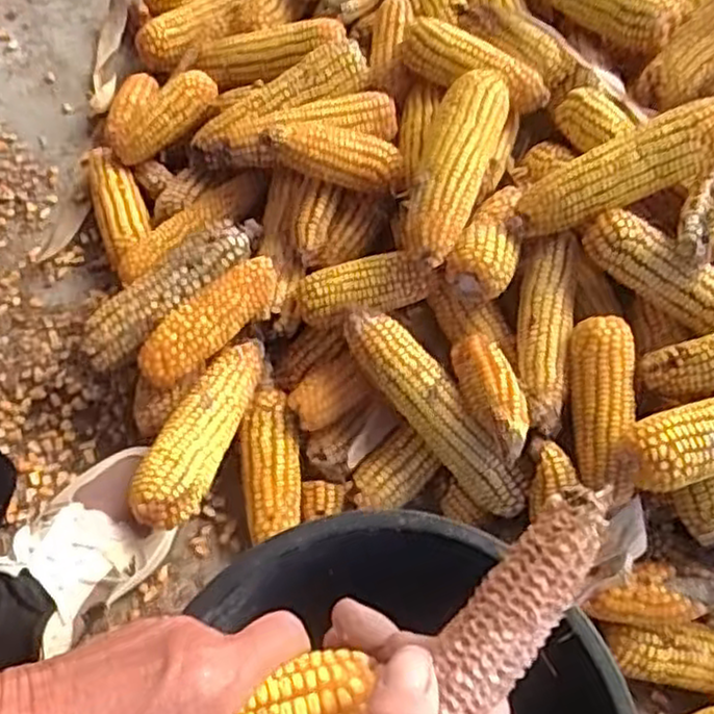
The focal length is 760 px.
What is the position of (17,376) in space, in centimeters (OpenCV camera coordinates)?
(-30.0, 1.7, 67.5)

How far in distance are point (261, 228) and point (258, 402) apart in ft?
0.507

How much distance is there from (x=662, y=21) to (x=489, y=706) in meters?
0.640

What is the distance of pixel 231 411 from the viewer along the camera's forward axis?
58.9cm

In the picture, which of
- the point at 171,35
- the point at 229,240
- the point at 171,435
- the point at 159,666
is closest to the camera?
the point at 159,666

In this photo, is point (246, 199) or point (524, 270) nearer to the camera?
point (524, 270)

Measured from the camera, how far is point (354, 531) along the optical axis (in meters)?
0.376

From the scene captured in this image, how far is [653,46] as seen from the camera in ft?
2.277

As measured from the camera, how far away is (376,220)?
0.664 metres

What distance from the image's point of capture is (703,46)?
66.0 centimetres

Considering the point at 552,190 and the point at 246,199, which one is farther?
the point at 246,199

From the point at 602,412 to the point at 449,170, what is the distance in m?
0.216

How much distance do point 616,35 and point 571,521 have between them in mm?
592

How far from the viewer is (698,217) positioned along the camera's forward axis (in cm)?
54.4

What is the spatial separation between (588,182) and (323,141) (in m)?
0.209

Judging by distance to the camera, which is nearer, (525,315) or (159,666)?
(159,666)

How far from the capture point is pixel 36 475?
638 millimetres

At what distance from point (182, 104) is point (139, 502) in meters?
0.388

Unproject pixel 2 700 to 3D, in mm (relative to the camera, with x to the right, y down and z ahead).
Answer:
(-109, 106, 235)

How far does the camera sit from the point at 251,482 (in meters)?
0.598

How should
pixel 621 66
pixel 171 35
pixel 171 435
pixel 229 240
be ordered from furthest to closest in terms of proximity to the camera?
pixel 171 35
pixel 621 66
pixel 229 240
pixel 171 435

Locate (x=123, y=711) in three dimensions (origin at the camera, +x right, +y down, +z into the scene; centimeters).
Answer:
(-7.3, 11.1, 24.1)

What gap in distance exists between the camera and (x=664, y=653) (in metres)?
0.549
